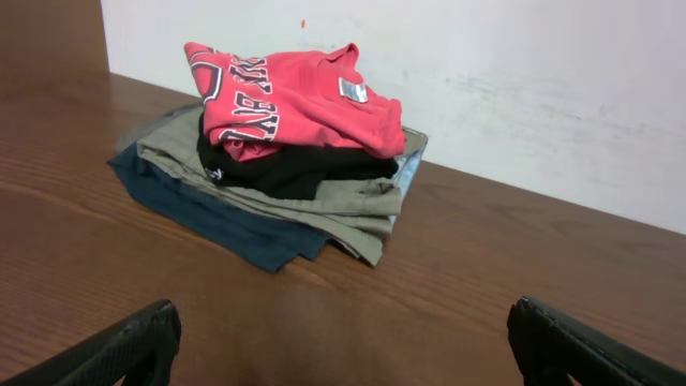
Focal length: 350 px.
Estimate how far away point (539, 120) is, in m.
0.540
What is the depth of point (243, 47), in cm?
56.8
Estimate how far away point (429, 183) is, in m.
0.545
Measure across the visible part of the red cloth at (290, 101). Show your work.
Actual size ≈ 21.8 cm
Edges: (204, 101), (398, 101)
Size in the image = 398 − 204 = 194 px
